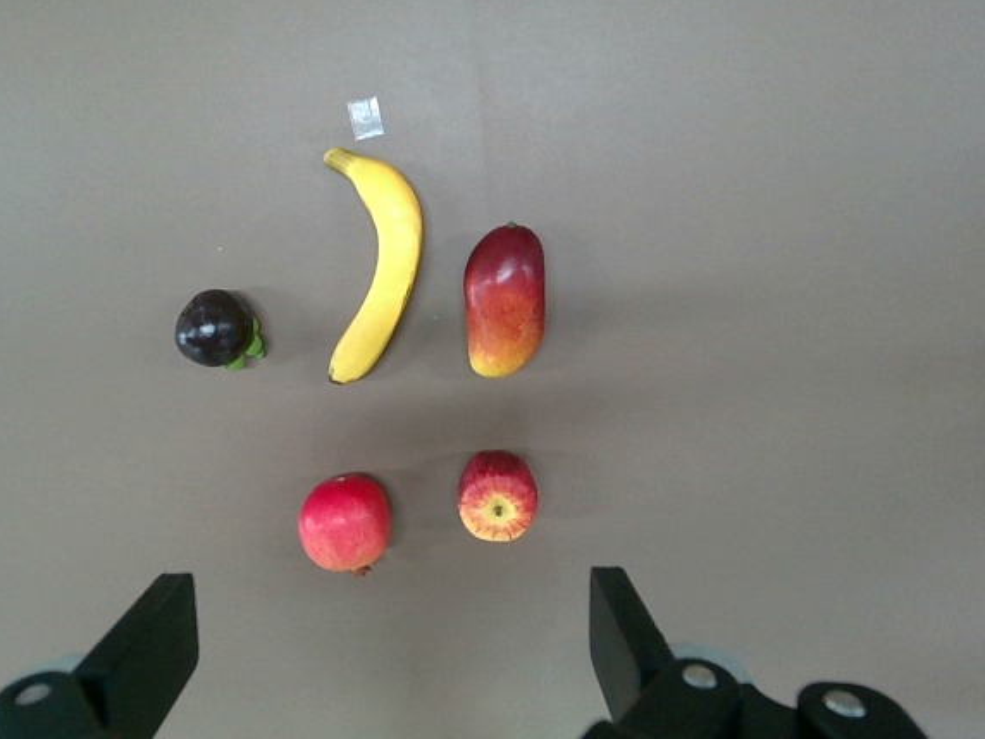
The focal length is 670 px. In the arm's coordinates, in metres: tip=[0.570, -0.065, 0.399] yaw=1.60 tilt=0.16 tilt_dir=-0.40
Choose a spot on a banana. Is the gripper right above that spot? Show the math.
Banana: pixel (384, 267)
Spot straight below the gripper: (458, 296)
Gap right in the image ~ -0.056 m
Gap up in the image ~ 0.029 m
Image right, in the arm's axes = (cos(yaw), sin(yaw)) = (cos(1.60), sin(1.60)) = (-0.029, 1.000)
Image up, in the arm's axes = (-sin(yaw), cos(yaw)) = (-1.000, -0.029)
Move = gap right * image right + gap up * image up = -0.056 * (-0.029, 1.000) + 0.029 * (-1.000, -0.029) = (-0.027, -0.057) m
Goal = tip + move = (0.570, -0.065) + (-0.027, -0.057) = (0.543, -0.122) m
Distance to move = sqrt((-0.027)**2 + (-0.057)**2) = 0.063 m
Lined up (within 0.02 m)? 0.063 >= 0.02, so no
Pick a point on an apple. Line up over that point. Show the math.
Apple: pixel (498, 496)
Spot straight below the gripper: (458, 296)
Gap right in the image ~ 0.033 m
Gap up in the image ~ -0.156 m
Image right, in the arm's axes = (cos(yaw), sin(yaw)) = (cos(1.60), sin(1.60)) = (-0.029, 1.000)
Image up, in the arm's axes = (-sin(yaw), cos(yaw)) = (-1.000, -0.029)
Move = gap right * image right + gap up * image up = 0.033 * (-0.029, 1.000) + (-0.156) * (-1.000, -0.029) = (0.155, 0.038) m
Goal = tip + move = (0.570, -0.065) + (0.155, 0.038) = (0.725, -0.027) m
Distance to move = sqrt(0.155**2 + 0.038**2) = 0.160 m
Already lined up (within 0.02 m)? 0.160 >= 0.02, so no
